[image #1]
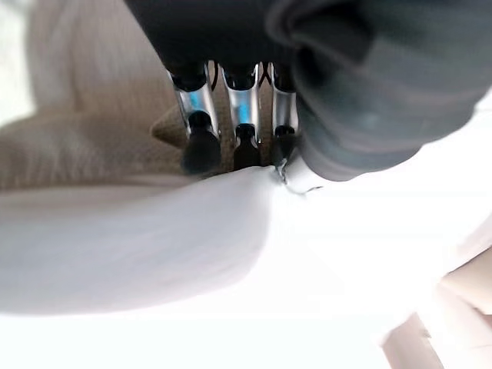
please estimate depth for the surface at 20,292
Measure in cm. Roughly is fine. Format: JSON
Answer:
{"result_cm": 10}
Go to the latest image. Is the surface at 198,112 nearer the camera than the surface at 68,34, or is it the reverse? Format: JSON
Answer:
{"result": "surface at 198,112"}
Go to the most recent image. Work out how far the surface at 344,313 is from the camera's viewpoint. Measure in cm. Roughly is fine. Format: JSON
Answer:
{"result_cm": 18}
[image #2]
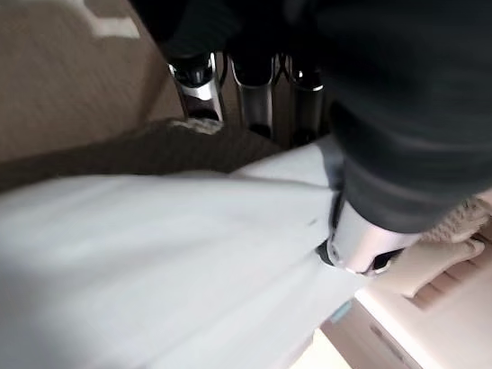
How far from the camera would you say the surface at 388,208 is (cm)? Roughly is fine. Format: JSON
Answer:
{"result_cm": 8}
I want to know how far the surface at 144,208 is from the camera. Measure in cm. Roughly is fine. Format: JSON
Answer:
{"result_cm": 10}
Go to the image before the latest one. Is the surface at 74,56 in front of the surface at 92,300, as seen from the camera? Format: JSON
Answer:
{"result": false}
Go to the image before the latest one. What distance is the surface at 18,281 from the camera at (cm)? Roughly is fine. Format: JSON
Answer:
{"result_cm": 10}
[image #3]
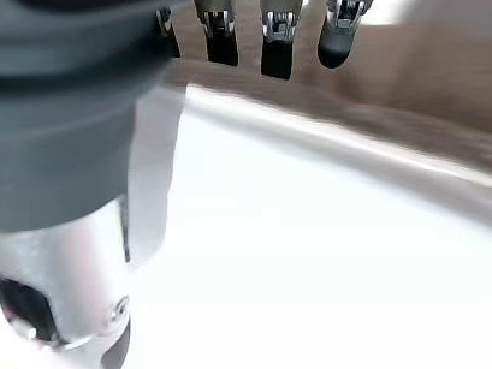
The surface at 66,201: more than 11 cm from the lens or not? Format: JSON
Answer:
{"result": false}
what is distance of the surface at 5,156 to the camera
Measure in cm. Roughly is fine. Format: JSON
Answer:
{"result_cm": 6}
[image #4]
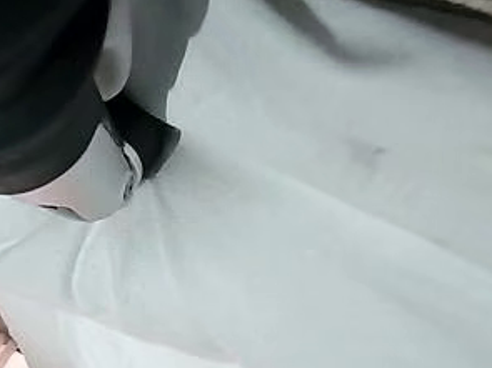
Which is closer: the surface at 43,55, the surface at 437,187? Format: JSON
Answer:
{"result": "surface at 43,55"}
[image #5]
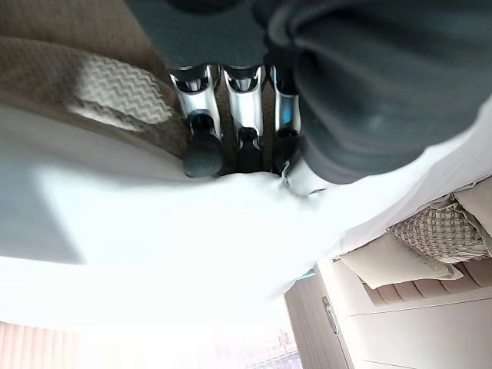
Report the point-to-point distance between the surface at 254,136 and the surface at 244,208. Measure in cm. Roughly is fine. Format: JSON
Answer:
{"result_cm": 4}
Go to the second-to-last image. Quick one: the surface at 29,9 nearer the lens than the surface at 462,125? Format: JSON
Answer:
{"result": true}
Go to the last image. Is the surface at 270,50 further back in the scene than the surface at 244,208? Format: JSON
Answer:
{"result": false}
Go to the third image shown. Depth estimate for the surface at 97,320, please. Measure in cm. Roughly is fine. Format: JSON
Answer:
{"result_cm": 9}
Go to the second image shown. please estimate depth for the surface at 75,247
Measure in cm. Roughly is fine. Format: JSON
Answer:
{"result_cm": 9}
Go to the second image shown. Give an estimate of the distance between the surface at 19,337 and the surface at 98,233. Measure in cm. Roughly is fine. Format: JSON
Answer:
{"result_cm": 4}
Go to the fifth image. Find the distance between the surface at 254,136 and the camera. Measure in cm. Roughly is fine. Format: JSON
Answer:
{"result_cm": 14}
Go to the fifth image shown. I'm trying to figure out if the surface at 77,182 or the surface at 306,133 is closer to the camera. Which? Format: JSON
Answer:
{"result": "surface at 306,133"}
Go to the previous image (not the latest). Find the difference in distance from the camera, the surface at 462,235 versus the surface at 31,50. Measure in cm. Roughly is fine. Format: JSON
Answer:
{"result_cm": 5}
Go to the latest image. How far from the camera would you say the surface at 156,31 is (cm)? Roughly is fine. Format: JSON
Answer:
{"result_cm": 7}
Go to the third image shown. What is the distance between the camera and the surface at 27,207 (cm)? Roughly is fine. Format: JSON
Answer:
{"result_cm": 7}
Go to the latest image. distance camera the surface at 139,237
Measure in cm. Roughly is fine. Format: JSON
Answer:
{"result_cm": 13}
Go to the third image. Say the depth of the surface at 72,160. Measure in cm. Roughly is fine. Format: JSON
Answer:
{"result_cm": 6}
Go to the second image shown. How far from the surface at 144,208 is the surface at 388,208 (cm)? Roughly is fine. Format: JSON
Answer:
{"result_cm": 8}
